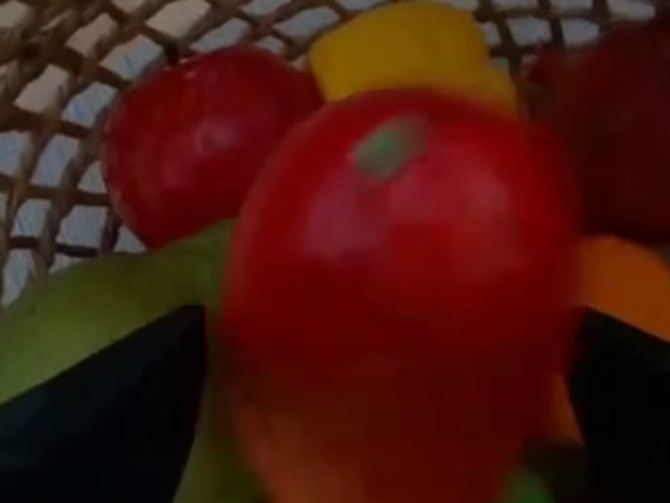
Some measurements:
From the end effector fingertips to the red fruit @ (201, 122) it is 0.105 m.
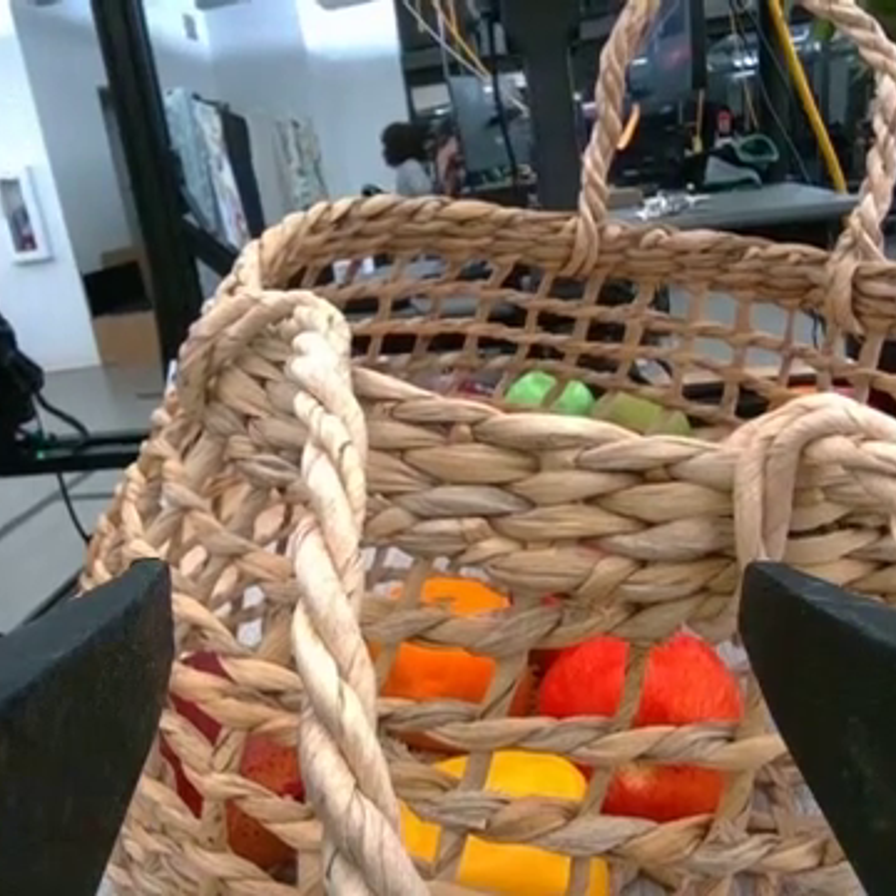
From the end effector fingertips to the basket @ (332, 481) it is 0.028 m.
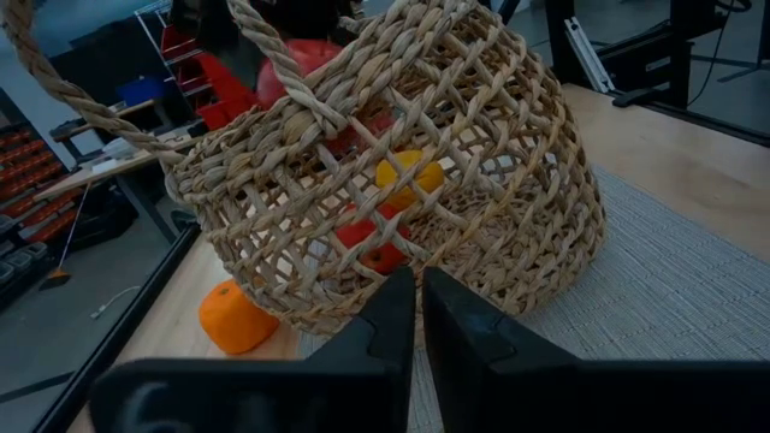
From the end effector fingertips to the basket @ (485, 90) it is 0.107 m.
